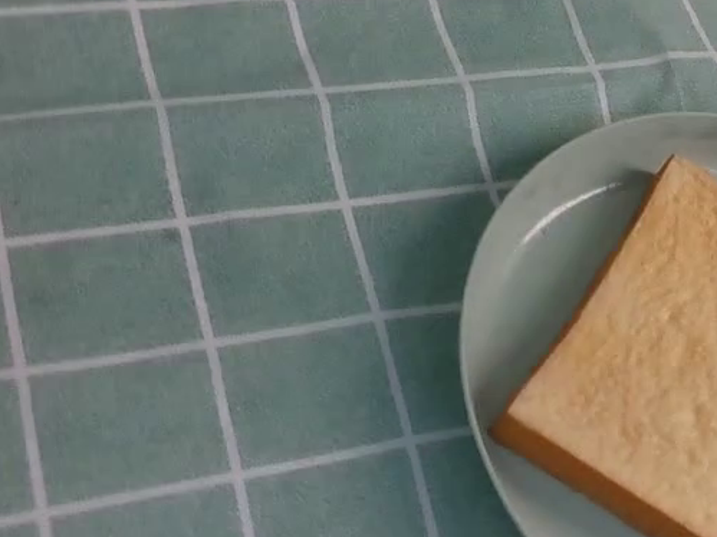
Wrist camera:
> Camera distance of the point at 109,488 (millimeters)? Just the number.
342
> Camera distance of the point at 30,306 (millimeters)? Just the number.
358
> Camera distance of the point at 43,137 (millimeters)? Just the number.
381
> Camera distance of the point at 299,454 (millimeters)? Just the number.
355
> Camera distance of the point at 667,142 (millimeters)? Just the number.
419
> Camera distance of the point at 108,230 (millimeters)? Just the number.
373
